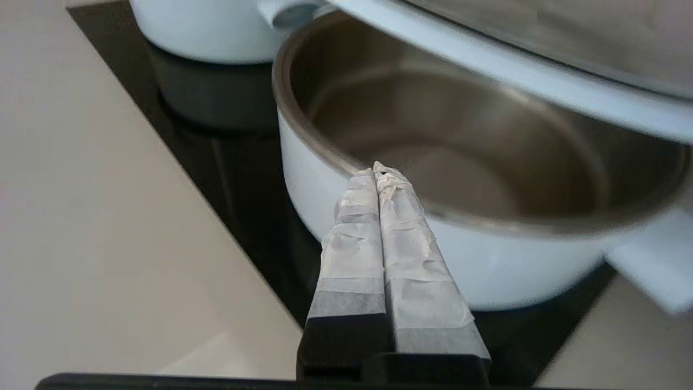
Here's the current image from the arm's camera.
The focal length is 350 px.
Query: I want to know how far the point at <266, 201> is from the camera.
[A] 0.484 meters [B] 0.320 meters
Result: [B]
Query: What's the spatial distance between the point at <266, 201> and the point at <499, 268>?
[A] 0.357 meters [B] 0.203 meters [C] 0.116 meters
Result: [B]
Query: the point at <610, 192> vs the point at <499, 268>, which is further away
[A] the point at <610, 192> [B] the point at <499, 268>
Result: [A]
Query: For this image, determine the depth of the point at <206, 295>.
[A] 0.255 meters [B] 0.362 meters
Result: [A]
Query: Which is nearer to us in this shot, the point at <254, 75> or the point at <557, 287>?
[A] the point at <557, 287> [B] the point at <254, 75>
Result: [A]
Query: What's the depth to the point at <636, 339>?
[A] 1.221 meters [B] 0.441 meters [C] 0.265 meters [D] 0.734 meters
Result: [C]
